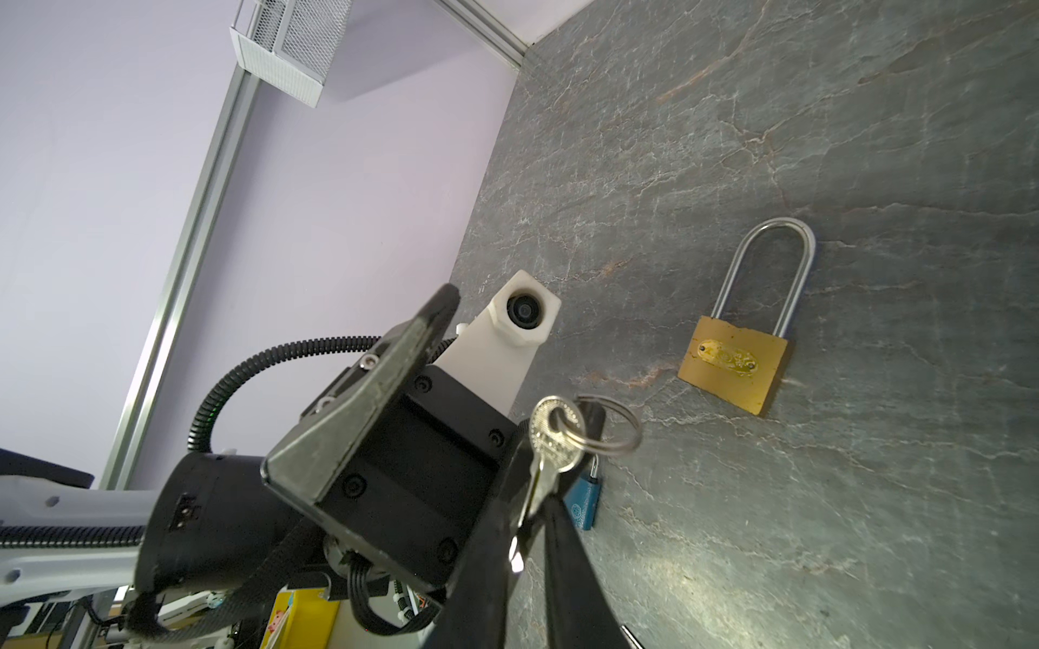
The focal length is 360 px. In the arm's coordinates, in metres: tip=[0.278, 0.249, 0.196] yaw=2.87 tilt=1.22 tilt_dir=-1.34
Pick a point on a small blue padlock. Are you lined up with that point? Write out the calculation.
Small blue padlock: pixel (584, 501)
Where the gripper would land if lowered straight down: (803, 519)
Error right in the image: about -0.145 m
Error up in the image: about 0.015 m
Image right, in the arm's axes = (cos(yaw), sin(yaw)) = (cos(2.87), sin(2.87)) = (-0.963, 0.268)
Image up, in the arm's axes = (-sin(yaw), cos(yaw)) = (-0.268, -0.963)
Move = error right * image right + error up * image up = -0.145 * (-0.963, 0.268) + 0.015 * (-0.268, -0.963) = (0.136, -0.053) m
New position = tip + move = (0.278, 0.249) + (0.136, -0.053) = (0.414, 0.196) m
Length of the move = sqrt(0.136^2 + (-0.053)^2) = 0.146 m
Lined up (within 0.02 m)? 0.146 >= 0.02, so no
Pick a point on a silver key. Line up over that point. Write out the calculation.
Silver key: pixel (554, 443)
Where the gripper would land if lowered straight down: (803, 519)
Error right in the image: about 0.012 m, ignoring height (the point only appears left of the landing spot because of the viewpoint)
Error up in the image: about 0.017 m
Image right, in the arm's axes = (cos(yaw), sin(yaw)) = (cos(2.87), sin(2.87)) = (-0.963, 0.268)
Image up, in the arm's axes = (-sin(yaw), cos(yaw)) = (-0.268, -0.963)
Move = error right * image right + error up * image up = 0.012 * (-0.963, 0.268) + 0.017 * (-0.268, -0.963) = (-0.016, -0.013) m
New position = tip + move = (0.278, 0.249) + (-0.016, -0.013) = (0.262, 0.236) m
Length of the move = sqrt((-0.016)^2 + (-0.013)^2) = 0.021 m
Lined up before moving (within 0.02 m)? 0.021 >= 0.02, so no
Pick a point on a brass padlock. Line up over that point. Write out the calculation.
Brass padlock: pixel (734, 366)
Where the gripper would land if lowered straight down: (803, 519)
Error right in the image: about -0.006 m
Error up in the image: about 0.079 m
Image right, in the arm's axes = (cos(yaw), sin(yaw)) = (cos(2.87), sin(2.87)) = (-0.963, 0.268)
Image up, in the arm's axes = (-sin(yaw), cos(yaw)) = (-0.268, -0.963)
Move = error right * image right + error up * image up = -0.006 * (-0.963, 0.268) + 0.079 * (-0.268, -0.963) = (-0.015, -0.078) m
New position = tip + move = (0.278, 0.249) + (-0.015, -0.078) = (0.263, 0.171) m
Length of the move = sqrt((-0.015)^2 + (-0.078)^2) = 0.079 m
Lined up before moving (within 0.02 m)? 0.079 >= 0.02, so no
